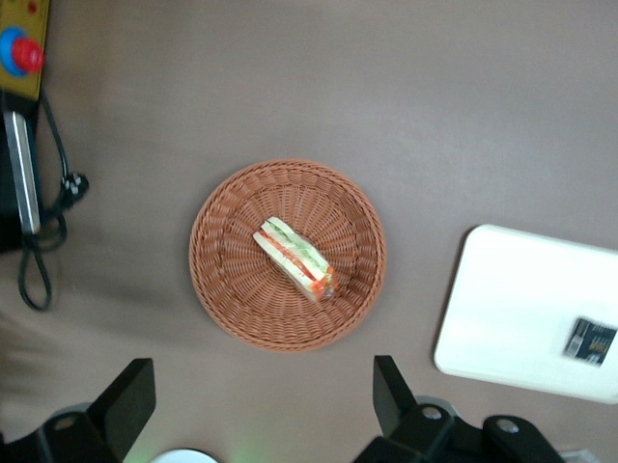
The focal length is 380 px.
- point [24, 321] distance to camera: 60 centimeters
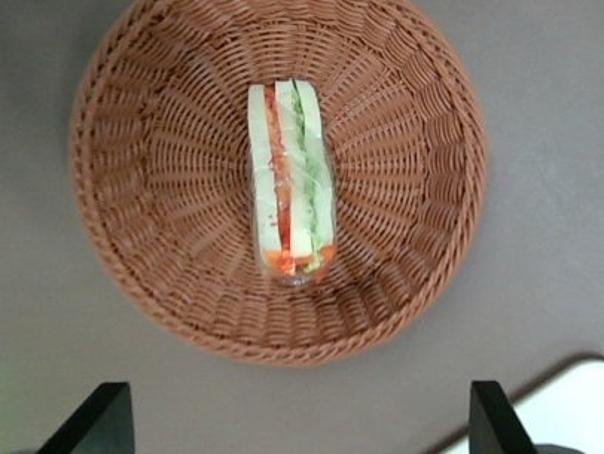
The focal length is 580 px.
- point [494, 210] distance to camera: 45 centimeters
